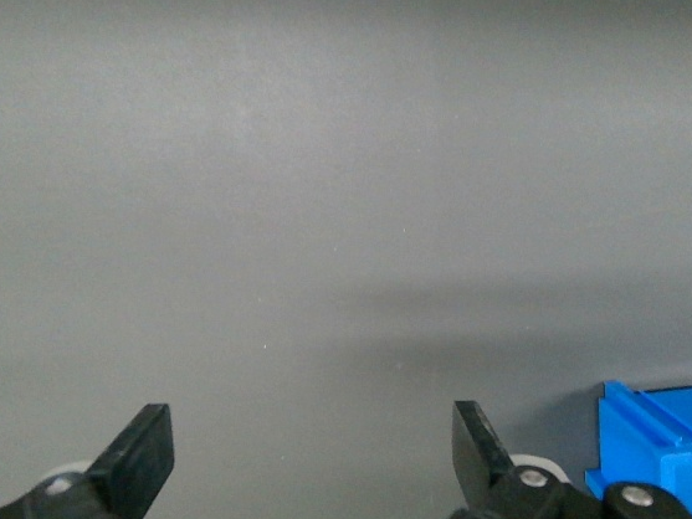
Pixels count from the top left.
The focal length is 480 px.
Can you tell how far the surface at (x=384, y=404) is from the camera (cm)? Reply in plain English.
From the lens, the surface at (x=384, y=404) is about 57 centimetres away.

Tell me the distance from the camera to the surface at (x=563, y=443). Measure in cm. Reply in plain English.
The z-distance from the camera to the surface at (x=563, y=443) is 58 centimetres.

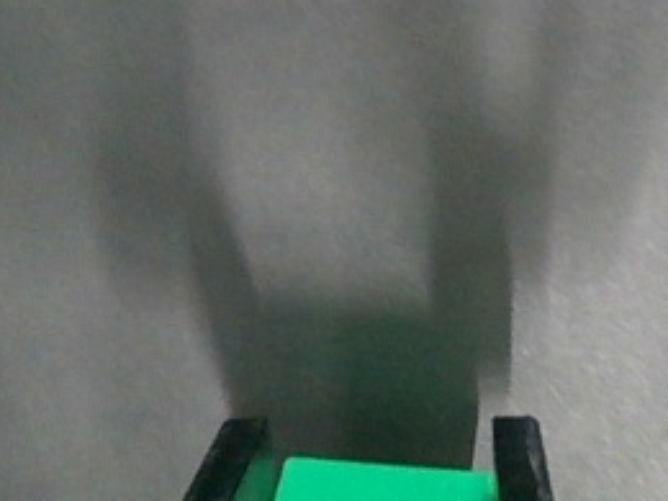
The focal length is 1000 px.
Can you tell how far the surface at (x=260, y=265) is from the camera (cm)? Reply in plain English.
From the lens, the surface at (x=260, y=265) is about 17 centimetres away.

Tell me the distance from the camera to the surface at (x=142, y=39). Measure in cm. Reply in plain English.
The z-distance from the camera to the surface at (x=142, y=39) is 16 centimetres.

